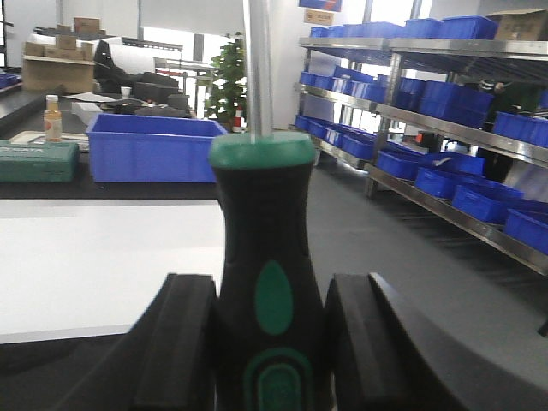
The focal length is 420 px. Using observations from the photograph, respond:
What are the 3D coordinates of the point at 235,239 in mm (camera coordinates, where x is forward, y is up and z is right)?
(102, -11, -9)

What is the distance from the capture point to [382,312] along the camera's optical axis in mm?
92

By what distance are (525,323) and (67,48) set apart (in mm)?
3333

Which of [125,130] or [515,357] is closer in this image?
[125,130]

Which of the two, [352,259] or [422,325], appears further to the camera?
[352,259]

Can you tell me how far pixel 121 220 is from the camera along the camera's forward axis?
1.231 meters

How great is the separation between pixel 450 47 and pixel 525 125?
67.0 cm

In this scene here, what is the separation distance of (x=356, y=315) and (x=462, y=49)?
2933 millimetres

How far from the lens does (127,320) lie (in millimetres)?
802

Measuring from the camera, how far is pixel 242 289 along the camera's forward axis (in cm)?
9.8

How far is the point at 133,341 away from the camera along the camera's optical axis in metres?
0.084

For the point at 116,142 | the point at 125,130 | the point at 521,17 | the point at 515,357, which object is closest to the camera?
the point at 116,142

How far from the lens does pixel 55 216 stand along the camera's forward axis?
1.216 meters

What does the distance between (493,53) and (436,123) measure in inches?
24.24

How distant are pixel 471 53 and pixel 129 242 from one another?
234.2 centimetres

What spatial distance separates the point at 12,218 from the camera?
116.9 centimetres

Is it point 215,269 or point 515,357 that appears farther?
point 515,357

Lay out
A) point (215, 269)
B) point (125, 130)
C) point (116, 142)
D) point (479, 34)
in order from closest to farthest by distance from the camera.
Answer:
1. point (215, 269)
2. point (116, 142)
3. point (125, 130)
4. point (479, 34)

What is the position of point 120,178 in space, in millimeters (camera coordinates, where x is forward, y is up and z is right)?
(1411, 47, -509)

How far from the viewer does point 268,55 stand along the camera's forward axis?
0.122m

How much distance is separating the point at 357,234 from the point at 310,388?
3104 mm

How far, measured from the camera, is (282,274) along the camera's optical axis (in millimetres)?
99

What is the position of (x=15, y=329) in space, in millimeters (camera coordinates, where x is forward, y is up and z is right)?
(751, -240, -453)
